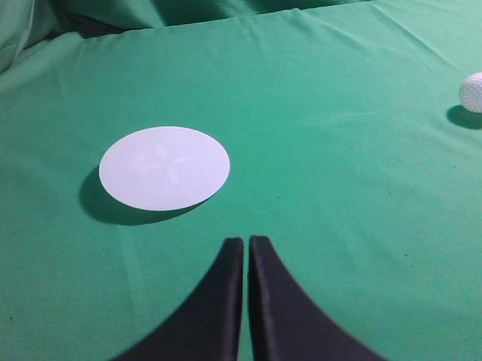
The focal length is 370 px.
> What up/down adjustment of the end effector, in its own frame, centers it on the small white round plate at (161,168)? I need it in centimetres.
The up/down move of the end effector in its own frame that lines it up with the small white round plate at (161,168) is 5 centimetres down.
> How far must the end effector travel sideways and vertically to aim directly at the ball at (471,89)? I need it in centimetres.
Shift it 21 centimetres to the right and 1 centimetre up.
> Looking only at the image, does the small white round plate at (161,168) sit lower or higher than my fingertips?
In the image, the small white round plate at (161,168) appears higher than the fingertips.
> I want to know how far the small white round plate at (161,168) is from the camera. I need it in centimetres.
34 centimetres.
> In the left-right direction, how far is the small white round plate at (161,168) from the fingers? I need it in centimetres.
Just about 8 centimetres to the left.
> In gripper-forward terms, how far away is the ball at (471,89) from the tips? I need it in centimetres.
26 centimetres along the approach axis.
